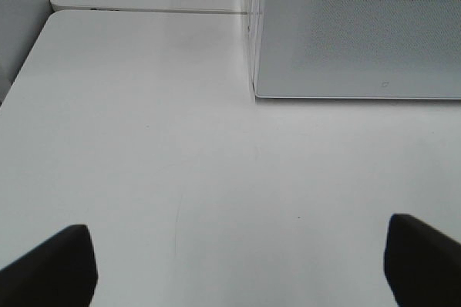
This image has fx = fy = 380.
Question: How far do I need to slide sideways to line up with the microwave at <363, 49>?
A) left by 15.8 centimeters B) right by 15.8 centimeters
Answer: B)

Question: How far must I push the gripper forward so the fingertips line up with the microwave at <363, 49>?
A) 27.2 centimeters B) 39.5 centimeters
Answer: B)

